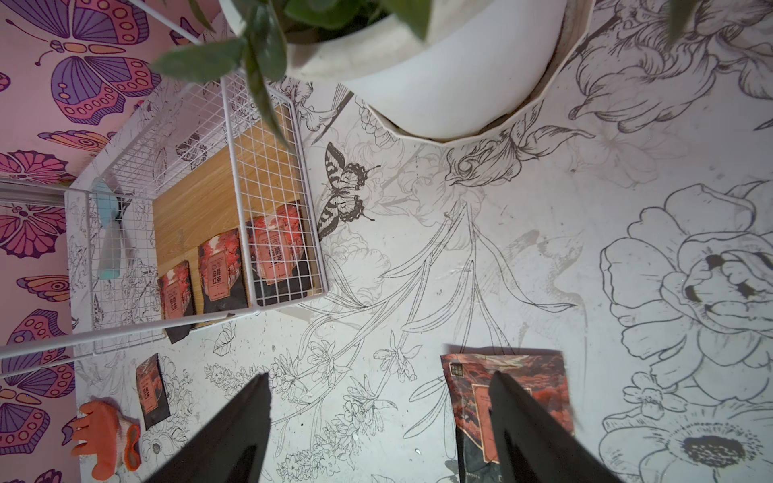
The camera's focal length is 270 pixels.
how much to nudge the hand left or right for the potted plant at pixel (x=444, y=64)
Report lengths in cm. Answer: 2.5 cm to the right
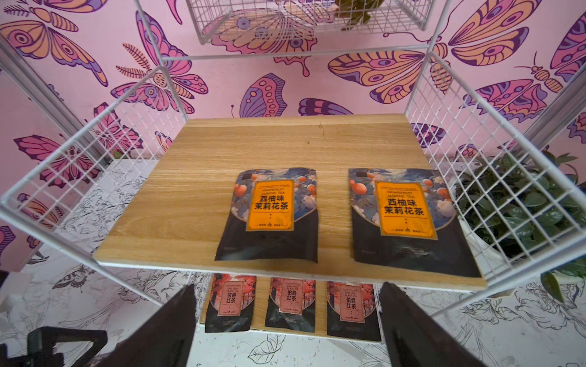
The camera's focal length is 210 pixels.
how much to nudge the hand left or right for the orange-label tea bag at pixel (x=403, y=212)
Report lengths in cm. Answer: 9.3 cm to the right
